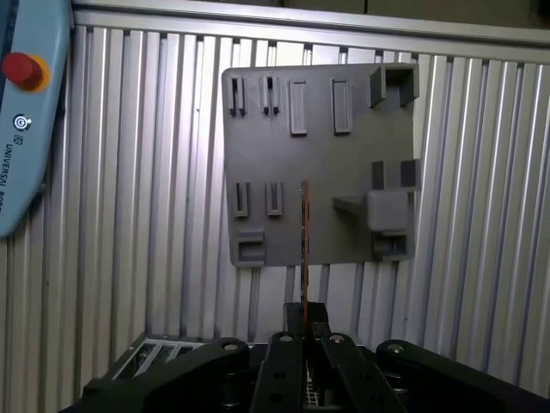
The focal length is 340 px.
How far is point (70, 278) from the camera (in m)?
0.378
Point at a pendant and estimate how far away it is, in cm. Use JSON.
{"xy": [27, 128], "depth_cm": 33.7}
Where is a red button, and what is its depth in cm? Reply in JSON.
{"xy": [21, 69], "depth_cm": 31.4}
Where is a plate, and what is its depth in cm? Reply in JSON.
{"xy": [318, 113], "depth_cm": 36.5}
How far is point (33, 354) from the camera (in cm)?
38.5
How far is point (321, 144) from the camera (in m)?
0.368
